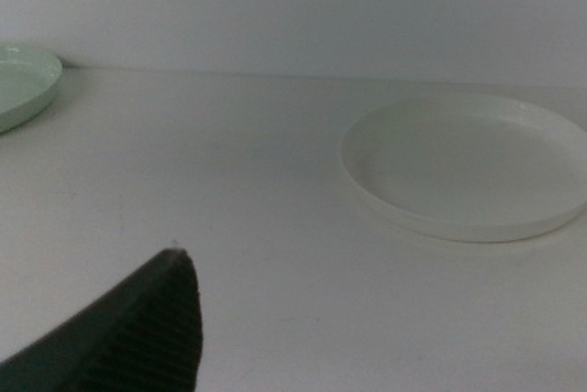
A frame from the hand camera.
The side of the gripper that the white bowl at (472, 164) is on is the right.
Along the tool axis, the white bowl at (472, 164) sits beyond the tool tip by 361 millimeters.
